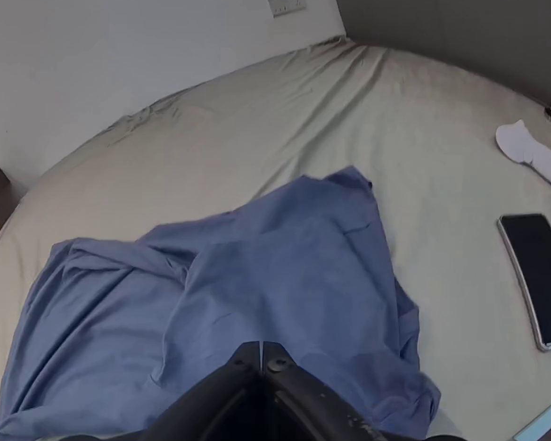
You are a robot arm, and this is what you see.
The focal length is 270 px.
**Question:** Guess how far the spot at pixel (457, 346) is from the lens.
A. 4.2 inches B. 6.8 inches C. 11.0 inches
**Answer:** B

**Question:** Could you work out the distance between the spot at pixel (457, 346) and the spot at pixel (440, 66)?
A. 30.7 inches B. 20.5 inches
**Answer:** A

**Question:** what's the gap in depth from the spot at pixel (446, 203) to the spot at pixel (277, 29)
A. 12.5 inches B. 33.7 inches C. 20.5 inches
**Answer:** B

